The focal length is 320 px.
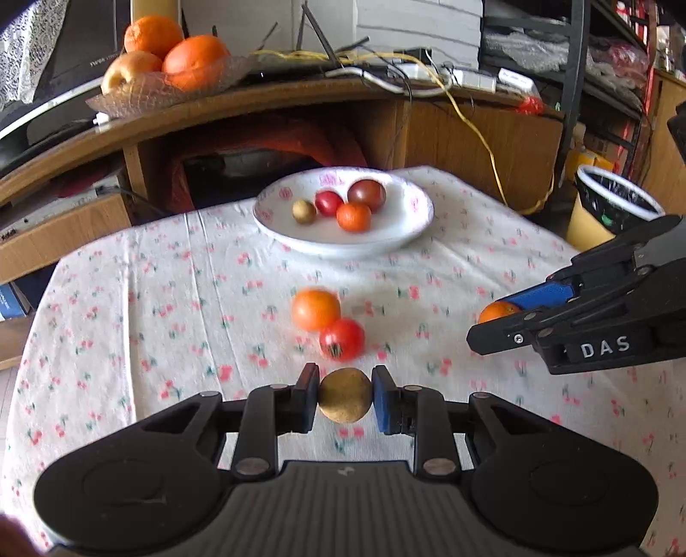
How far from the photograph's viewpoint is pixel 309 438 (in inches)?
6.55

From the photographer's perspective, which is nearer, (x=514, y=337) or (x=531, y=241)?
(x=514, y=337)

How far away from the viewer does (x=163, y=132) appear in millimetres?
317

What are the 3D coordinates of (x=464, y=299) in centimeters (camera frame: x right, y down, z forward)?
(10.2, 0.3, 25.8)

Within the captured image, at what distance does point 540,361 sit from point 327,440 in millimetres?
165

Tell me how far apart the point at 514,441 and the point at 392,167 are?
54.8cm

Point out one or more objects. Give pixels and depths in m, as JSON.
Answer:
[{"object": "cherry-print cloth", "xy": [150, 300], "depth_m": 0.244}, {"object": "white floral bowl", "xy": [412, 234], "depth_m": 0.276}, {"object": "small brown fruit", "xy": [345, 394], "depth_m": 0.136}, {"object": "loose orange fruit", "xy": [316, 309], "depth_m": 0.214}]

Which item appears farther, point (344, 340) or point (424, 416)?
point (344, 340)

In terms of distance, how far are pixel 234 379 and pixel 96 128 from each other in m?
0.478

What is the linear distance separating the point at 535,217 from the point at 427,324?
2.071 ft

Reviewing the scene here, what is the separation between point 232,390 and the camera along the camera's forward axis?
18.6 cm

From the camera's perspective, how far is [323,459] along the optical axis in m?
0.157

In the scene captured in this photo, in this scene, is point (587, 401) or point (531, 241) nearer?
point (587, 401)

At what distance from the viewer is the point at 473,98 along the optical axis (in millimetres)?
465

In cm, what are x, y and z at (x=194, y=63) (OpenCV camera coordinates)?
(-17.1, -26.7, 26.4)

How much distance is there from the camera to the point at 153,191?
1.223 ft

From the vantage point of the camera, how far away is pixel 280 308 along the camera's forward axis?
246 millimetres

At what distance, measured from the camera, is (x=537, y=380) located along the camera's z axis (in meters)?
0.193
